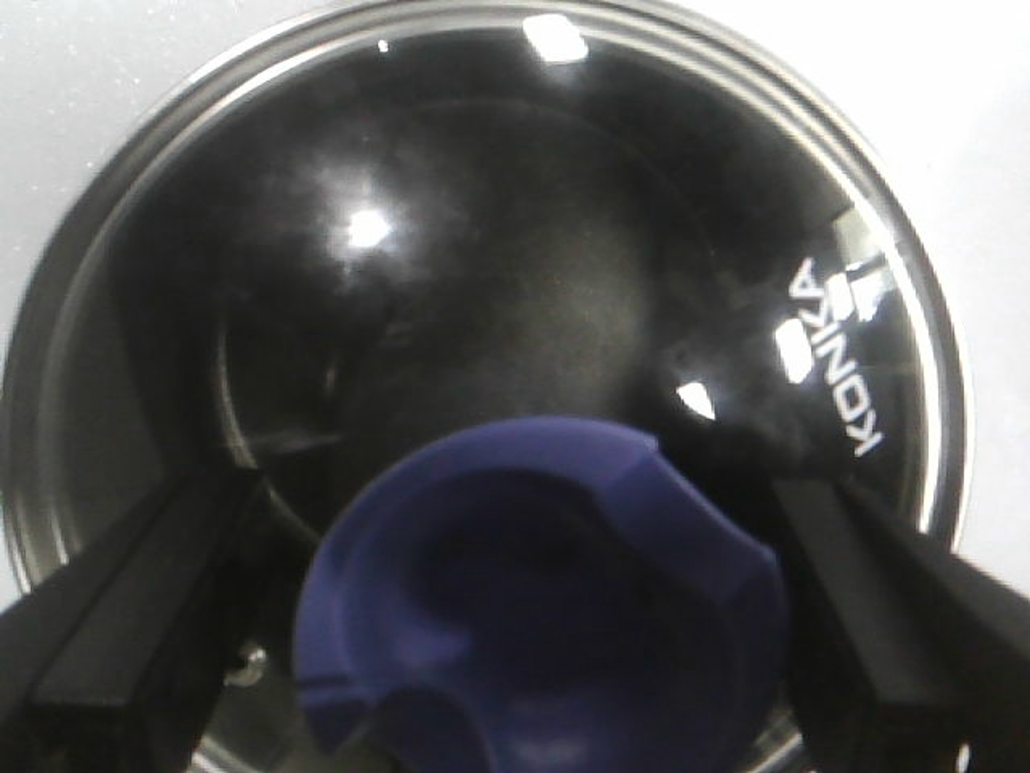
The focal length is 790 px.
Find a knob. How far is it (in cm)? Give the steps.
Pixel: (547, 604)
Opposite edges: (301, 595), (784, 595)
Size in pixels = 784 - 301 = 483 px
Actual size ≈ 5.8 cm
Depth = focal length · actual size / size in pixels = 790 · 5.8 / 483 = 9.5 cm
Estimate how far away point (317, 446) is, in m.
0.211
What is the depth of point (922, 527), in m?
0.156
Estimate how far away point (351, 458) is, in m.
0.213
